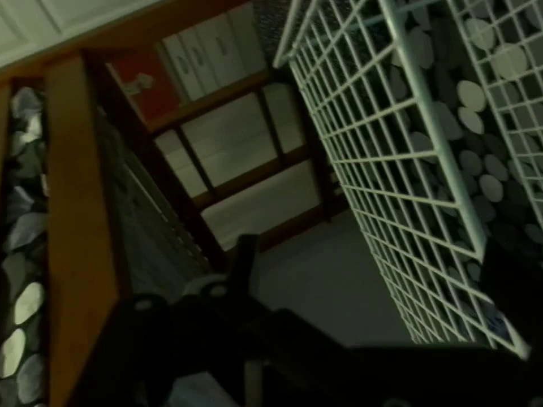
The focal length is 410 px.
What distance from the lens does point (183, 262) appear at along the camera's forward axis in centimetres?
127.9

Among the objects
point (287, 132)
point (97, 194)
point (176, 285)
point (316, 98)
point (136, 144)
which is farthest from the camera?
point (287, 132)

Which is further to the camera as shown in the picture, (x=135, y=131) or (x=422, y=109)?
(x=135, y=131)

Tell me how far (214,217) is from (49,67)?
1.261m

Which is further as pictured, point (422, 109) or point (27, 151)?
point (27, 151)

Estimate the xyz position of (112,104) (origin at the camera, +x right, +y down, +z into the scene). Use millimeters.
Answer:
(-469, -292, 1252)

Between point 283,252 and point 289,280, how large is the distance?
171 millimetres

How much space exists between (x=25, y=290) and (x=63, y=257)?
0.061 metres

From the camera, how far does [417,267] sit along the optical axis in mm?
314

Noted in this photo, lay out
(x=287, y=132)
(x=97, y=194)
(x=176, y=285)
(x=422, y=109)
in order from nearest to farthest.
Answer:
(x=422, y=109)
(x=97, y=194)
(x=176, y=285)
(x=287, y=132)

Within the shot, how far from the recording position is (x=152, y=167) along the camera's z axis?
4.748 feet

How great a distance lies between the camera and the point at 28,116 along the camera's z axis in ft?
3.090

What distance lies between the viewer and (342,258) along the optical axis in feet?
6.047

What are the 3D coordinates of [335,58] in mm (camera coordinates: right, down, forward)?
(45, -102, 290)

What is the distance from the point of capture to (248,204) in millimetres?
2293

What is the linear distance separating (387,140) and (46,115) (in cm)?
89.8

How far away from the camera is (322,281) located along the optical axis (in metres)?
1.764

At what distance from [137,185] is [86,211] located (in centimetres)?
53.5

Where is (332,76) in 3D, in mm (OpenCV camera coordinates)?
(46, -95, 309)

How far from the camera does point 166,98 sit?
2795 millimetres

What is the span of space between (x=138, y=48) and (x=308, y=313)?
1128 mm

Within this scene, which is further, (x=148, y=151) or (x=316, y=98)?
(x=148, y=151)

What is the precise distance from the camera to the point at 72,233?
63.2 centimetres
